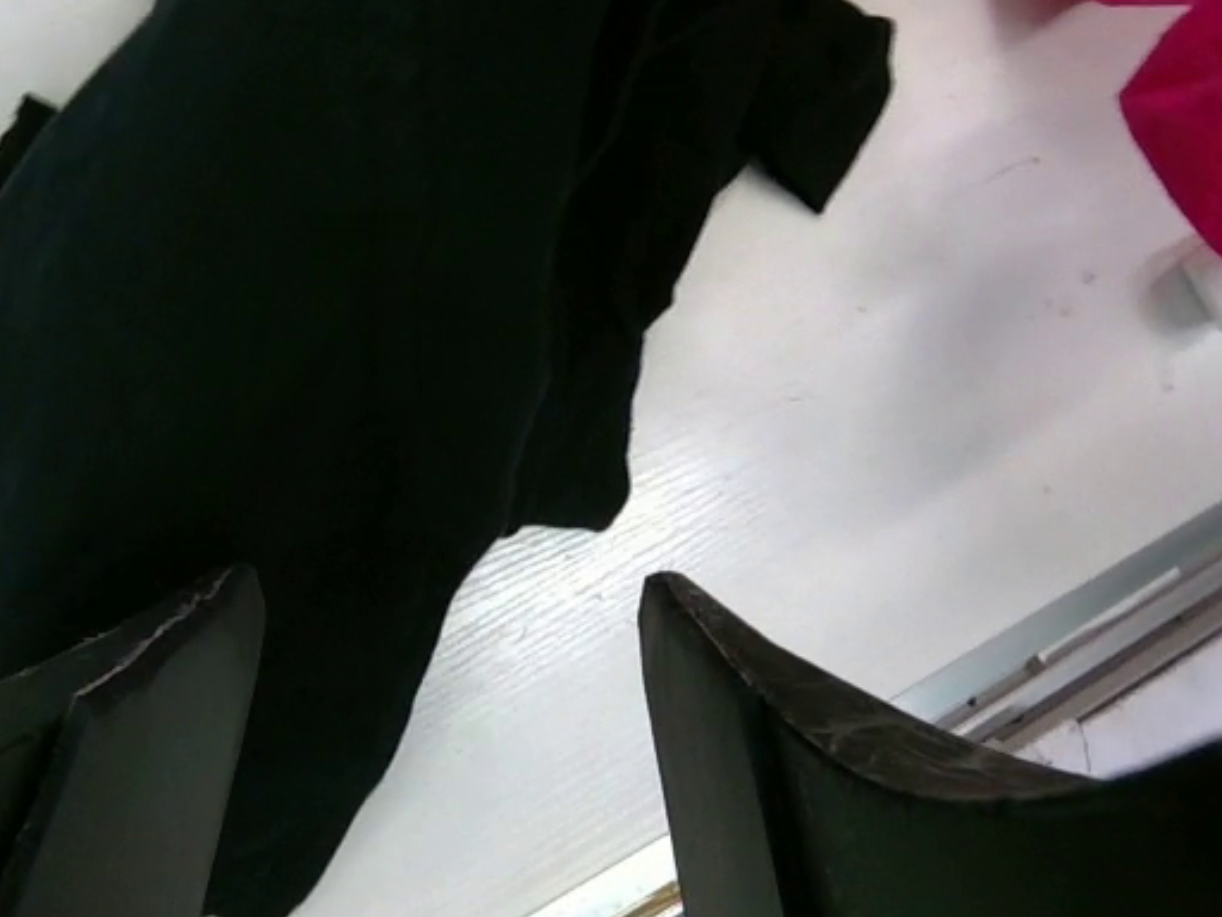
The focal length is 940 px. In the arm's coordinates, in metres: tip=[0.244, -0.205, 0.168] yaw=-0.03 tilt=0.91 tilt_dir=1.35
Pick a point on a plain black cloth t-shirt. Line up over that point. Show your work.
Plain black cloth t-shirt: at (294, 306)
Where the gripper would land: (356, 537)
Gap right in the image ≈ -0.024 m
Gap up in the image ≈ 0.041 m
Image right, in the arm's axes = (cos(yaw), sin(yaw)) = (cos(-0.03), sin(-0.03)) = (1.000, -0.030)
Image up, in the arm's axes = (-sin(yaw), cos(yaw)) = (0.030, 1.000)
Move = gap right × image right + gap up × image up = -0.024 × (1.000, -0.030) + 0.041 × (0.030, 1.000) = (-0.023, 0.042) m
New position = tip + move = (0.244, -0.205) + (-0.023, 0.042) = (0.221, -0.163) m
Length of the move = √((-0.023)² + 0.042²) = 0.048 m
Lined up already (within 0.02 m)? 0.048 ≥ 0.02, so no
